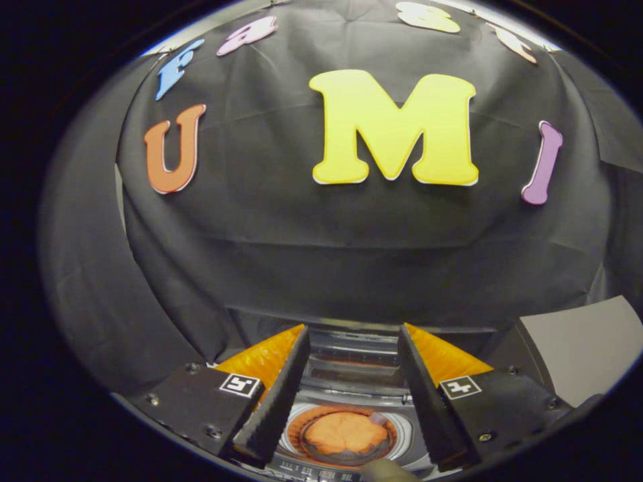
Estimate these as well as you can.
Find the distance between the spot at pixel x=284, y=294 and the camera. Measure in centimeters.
The estimated depth of the spot at pixel x=284, y=294 from the camera is 61.5cm.
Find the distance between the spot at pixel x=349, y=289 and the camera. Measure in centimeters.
The estimated depth of the spot at pixel x=349, y=289 from the camera is 55.7cm.
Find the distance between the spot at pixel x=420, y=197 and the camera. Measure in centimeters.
The estimated depth of the spot at pixel x=420, y=197 from the camera is 41.8cm.
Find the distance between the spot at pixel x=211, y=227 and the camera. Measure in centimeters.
The estimated depth of the spot at pixel x=211, y=227 from the camera is 56.7cm.
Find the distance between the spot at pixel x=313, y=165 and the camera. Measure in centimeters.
The estimated depth of the spot at pixel x=313, y=165 from the camera is 43.8cm.
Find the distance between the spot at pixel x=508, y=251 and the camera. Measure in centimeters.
The estimated depth of the spot at pixel x=508, y=251 from the camera is 41.6cm.
